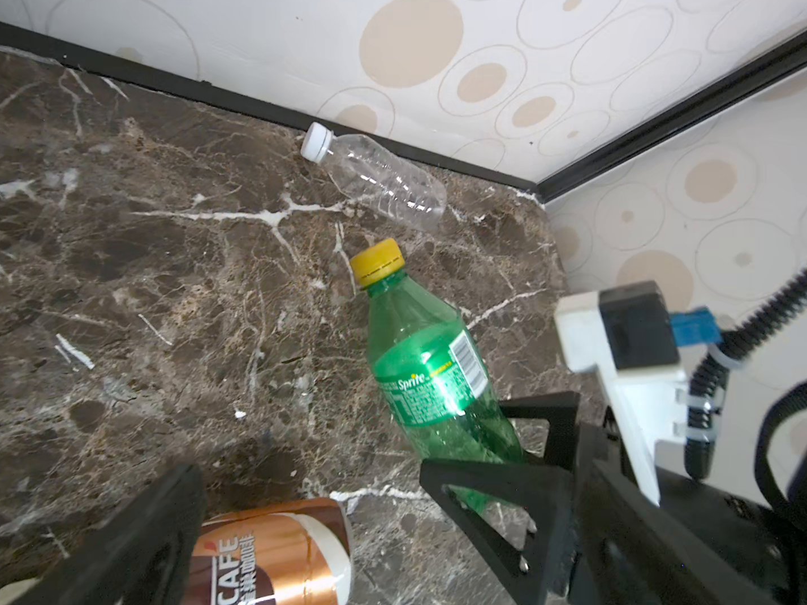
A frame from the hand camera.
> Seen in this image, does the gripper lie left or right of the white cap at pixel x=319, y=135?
right
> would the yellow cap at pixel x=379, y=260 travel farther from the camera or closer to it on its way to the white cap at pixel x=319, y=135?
farther
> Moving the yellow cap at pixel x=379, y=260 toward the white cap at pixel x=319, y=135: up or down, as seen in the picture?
up
